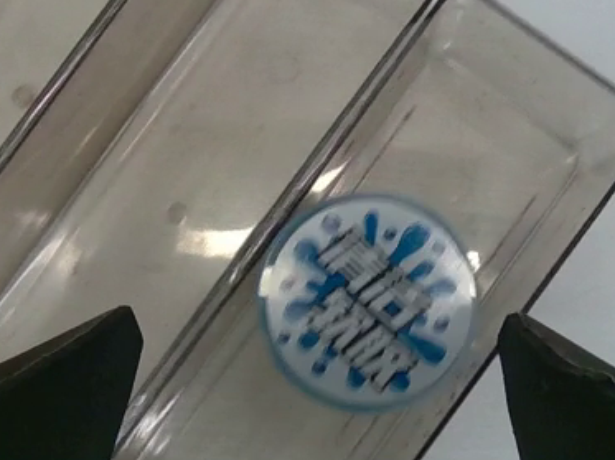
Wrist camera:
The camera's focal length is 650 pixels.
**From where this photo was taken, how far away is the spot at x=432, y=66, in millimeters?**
255 mm

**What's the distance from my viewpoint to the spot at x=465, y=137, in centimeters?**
25 cm

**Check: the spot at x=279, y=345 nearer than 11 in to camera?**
Yes

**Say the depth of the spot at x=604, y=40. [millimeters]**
253 mm

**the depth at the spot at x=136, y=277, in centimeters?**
26 cm

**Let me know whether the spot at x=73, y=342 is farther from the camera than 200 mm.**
No

